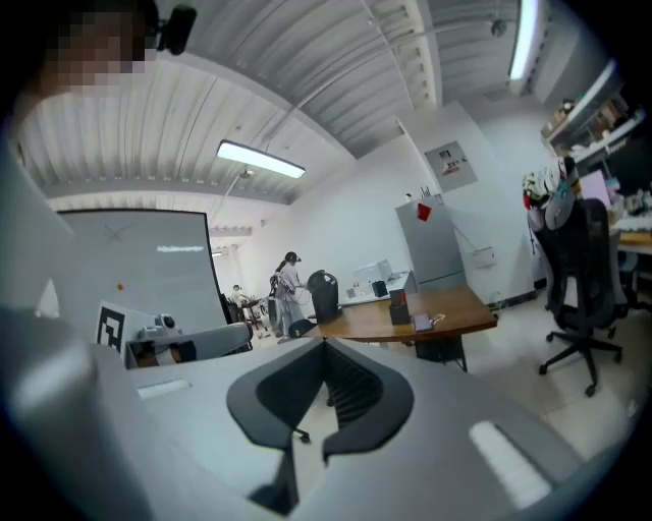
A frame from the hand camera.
How far is the spot at (379, 157) to the spot at (312, 169), in feet? 3.8 ft
How far is the spot at (360, 150) to the spot at (453, 174), in feet? 5.3 ft
How far is the spot at (409, 240) to the spot at (329, 145), in feet? 6.1 ft
The spot at (379, 157) vs the spot at (453, 174): is the first one farther from the camera? (Y/N) Y
